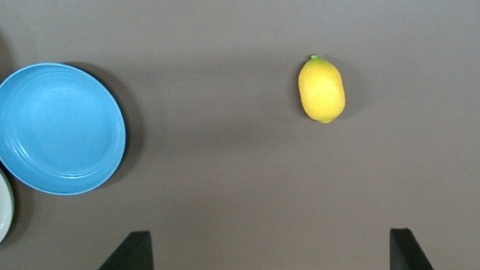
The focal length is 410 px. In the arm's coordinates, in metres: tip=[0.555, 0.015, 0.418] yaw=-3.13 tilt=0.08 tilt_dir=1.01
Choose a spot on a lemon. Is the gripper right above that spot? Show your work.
Lemon: at (320, 81)
Where the gripper would land: (300, 80)
Error right in the picture ~ 0.027 m
Error up in the picture ~ 0.002 m
Picture right, in the arm's axes = (cos(yaw), sin(yaw)) = (cos(-3.13), sin(-3.13)) = (-1.000, -0.012)
Picture up, in the arm's axes = (-sin(yaw), cos(yaw)) = (0.012, -1.000)
Move = error right * picture right + error up * picture up = 0.027 * (-1.000, -0.012) + 0.002 * (0.012, -1.000) = (-0.027, -0.002) m
Goal = tip + move = (0.555, 0.015) + (-0.027, -0.002) = (0.528, 0.013) m
Distance to move = sqrt((-0.027)**2 + (-0.002)**2) = 0.027 m
Lined up (within 0.02 m)? 0.027 >= 0.02, so no
